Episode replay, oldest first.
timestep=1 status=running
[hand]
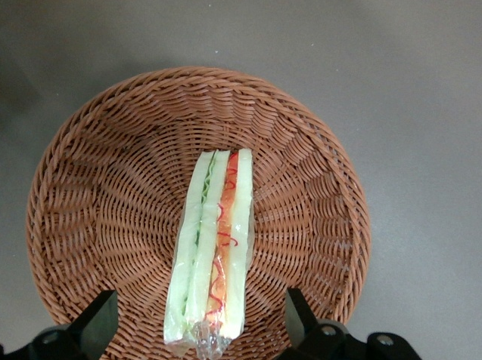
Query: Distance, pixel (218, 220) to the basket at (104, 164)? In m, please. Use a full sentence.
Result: The distance of pixel (218, 220) from the basket at (104, 164) is about 0.140 m.
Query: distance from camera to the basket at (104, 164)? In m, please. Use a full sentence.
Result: Seen from the camera, the basket at (104, 164) lies at a depth of 0.277 m.
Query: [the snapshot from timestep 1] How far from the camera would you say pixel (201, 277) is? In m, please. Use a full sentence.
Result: Pixel (201, 277) lies at roughly 0.183 m from the camera.
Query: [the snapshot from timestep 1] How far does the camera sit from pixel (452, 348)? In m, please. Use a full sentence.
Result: Pixel (452, 348) lies at roughly 0.301 m from the camera.
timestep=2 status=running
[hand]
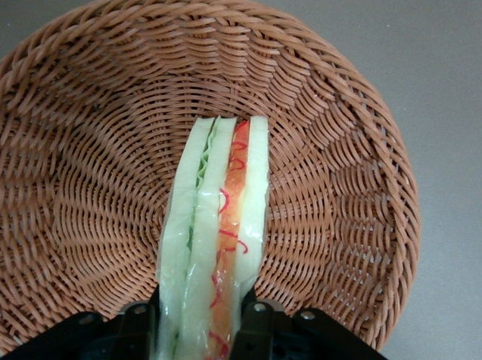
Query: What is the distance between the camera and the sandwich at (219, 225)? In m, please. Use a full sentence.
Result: From where the picture was taken, the sandwich at (219, 225) is about 0.136 m away.
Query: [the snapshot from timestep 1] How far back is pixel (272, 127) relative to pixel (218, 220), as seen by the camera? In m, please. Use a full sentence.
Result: Depth-wise, pixel (272, 127) exceeds pixel (218, 220) by 0.047 m.
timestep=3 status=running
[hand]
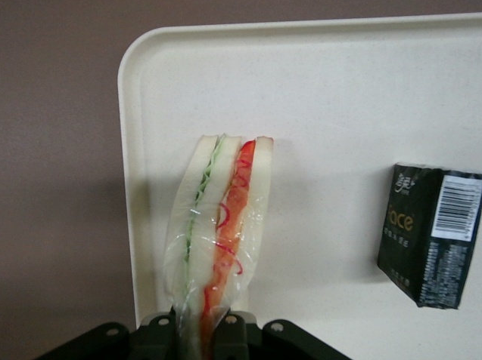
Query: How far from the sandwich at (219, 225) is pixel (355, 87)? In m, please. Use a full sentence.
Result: From pixel (355, 87) to the sandwich at (219, 225) it is 0.134 m.
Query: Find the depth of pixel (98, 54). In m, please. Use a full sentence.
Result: The scene depth at pixel (98, 54) is 0.206 m.
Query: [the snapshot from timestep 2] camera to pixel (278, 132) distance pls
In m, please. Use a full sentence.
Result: The camera sees pixel (278, 132) at a depth of 0.206 m.
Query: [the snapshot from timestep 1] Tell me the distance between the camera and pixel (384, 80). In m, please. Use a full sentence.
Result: In camera coordinates, pixel (384, 80) has a depth of 0.277 m.
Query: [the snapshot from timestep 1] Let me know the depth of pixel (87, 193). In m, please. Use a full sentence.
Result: Pixel (87, 193) appears at a camera distance of 0.278 m.
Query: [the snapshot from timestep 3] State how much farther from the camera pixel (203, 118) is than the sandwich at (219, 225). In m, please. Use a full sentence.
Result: Seen from the camera, pixel (203, 118) lies further off than the sandwich at (219, 225) by about 0.064 m.
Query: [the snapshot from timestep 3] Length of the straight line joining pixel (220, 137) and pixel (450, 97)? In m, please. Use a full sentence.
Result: A straight line from pixel (220, 137) to pixel (450, 97) would be 0.155 m long.
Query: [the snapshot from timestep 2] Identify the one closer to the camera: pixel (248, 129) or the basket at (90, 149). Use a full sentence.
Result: Of pixel (248, 129) and the basket at (90, 149), the camera is closer to pixel (248, 129).
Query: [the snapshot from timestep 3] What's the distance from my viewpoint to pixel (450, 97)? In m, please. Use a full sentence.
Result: The camera's distance to pixel (450, 97) comes out to 0.193 m.
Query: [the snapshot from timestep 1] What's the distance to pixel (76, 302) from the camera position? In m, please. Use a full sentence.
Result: Pixel (76, 302) has a depth from the camera of 0.272 m.
